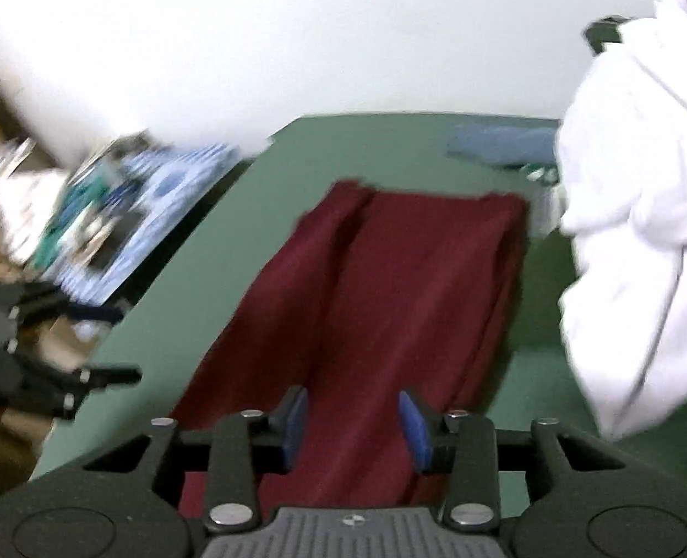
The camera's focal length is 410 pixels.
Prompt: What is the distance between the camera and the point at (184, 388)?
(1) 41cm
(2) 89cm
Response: (1) 41cm

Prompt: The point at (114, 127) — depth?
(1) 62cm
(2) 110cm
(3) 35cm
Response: (2) 110cm

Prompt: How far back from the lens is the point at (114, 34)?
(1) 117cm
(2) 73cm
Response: (2) 73cm

